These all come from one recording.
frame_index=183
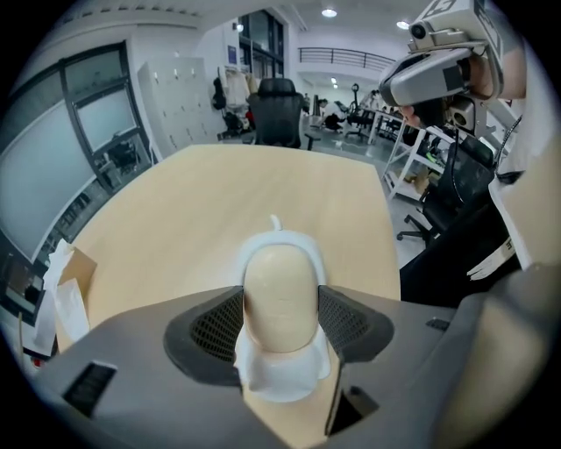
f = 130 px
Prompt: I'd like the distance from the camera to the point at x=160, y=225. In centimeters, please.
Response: 22.5

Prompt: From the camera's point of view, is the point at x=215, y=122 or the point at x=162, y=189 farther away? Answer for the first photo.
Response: point at x=215, y=122

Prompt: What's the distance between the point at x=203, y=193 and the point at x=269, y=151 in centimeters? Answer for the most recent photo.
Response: 31.5

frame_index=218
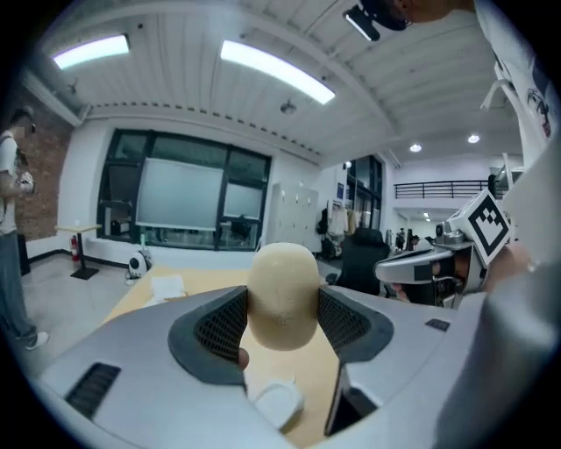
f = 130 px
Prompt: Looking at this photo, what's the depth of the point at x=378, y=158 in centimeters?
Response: 536.1

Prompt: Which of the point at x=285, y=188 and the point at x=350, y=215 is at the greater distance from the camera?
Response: point at x=350, y=215

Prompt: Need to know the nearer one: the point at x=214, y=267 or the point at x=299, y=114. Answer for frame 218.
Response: point at x=299, y=114

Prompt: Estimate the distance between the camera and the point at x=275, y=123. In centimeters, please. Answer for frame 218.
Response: 210.7

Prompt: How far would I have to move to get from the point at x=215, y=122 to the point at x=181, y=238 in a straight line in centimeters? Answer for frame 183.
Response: 305.1

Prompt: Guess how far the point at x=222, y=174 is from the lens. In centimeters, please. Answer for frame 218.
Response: 246.0

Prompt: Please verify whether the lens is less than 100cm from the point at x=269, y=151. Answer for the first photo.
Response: Yes.

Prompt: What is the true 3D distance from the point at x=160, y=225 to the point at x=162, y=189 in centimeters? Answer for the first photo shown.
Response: 18.6

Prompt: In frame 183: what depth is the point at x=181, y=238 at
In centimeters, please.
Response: 20.7

